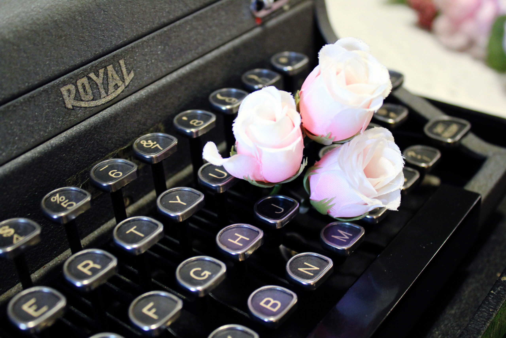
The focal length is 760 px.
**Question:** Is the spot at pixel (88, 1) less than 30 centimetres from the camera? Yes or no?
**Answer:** yes

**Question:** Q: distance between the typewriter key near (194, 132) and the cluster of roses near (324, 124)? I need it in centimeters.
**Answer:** 5.4

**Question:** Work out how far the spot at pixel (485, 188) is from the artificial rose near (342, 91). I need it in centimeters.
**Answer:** 9.4

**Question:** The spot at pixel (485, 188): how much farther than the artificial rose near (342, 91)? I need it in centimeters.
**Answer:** 6.3

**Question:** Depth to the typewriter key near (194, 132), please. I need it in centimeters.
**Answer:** 27.1

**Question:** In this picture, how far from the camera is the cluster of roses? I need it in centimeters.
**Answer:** 23.8

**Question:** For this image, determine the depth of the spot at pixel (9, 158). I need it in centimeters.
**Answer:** 23.6

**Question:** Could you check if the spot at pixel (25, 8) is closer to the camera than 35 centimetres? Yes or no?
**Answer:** yes

